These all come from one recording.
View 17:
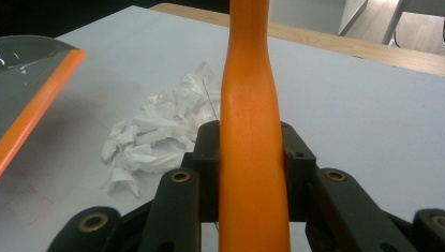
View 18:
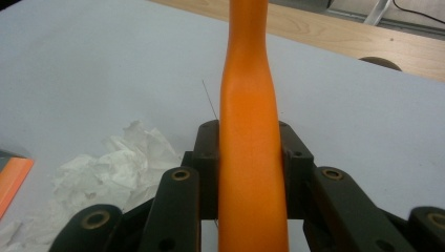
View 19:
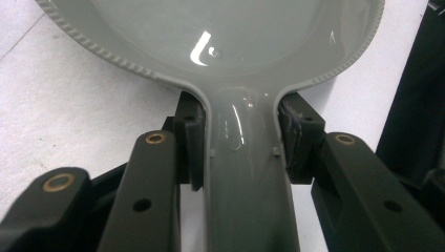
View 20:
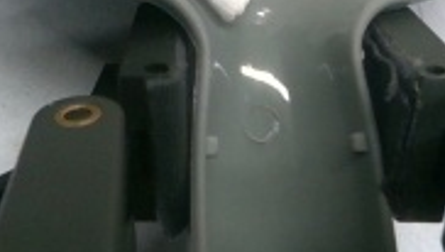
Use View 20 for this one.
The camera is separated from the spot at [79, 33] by 10.3 centimeters.
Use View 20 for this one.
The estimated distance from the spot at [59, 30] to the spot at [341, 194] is 6.0 centimeters.
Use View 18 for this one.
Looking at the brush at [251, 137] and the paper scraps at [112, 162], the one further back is the paper scraps.
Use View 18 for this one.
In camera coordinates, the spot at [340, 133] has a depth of 17.7 centimeters.
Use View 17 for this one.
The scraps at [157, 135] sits 24.1 centimeters from the camera.
